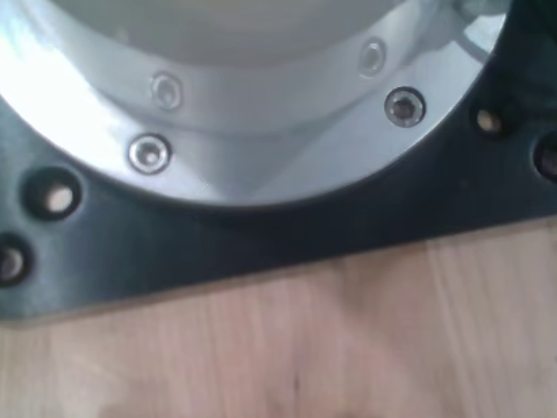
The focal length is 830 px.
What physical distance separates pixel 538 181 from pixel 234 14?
9.3 centimetres

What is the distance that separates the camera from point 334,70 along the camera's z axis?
0.513 feet

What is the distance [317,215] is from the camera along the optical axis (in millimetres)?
183

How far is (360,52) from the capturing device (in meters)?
0.155

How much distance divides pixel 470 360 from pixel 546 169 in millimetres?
47

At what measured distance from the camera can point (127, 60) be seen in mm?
150

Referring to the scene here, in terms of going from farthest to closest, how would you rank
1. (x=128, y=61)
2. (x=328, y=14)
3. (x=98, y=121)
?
(x=98, y=121), (x=128, y=61), (x=328, y=14)

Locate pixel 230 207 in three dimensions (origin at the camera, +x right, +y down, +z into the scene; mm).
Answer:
(-10, 0, 174)

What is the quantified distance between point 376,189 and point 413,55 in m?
0.030

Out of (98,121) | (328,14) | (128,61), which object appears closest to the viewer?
(328,14)

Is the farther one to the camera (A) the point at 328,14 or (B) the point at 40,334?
(B) the point at 40,334

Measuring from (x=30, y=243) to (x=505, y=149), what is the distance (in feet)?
0.349

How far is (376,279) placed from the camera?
0.605 feet

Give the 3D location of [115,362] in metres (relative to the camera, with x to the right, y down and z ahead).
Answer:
(-0.035, 0.033, 0.181)

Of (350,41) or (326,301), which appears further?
(326,301)

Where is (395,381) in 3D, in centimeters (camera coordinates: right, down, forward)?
(2.6, 3.8, 18.0)

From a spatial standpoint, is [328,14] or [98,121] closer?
[328,14]

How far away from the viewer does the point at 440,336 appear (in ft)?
0.597

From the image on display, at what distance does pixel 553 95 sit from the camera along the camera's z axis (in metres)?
0.188

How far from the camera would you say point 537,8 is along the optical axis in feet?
0.589

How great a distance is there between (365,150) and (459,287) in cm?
3.9

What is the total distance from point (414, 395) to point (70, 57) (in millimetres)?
101

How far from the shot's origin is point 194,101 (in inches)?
6.30
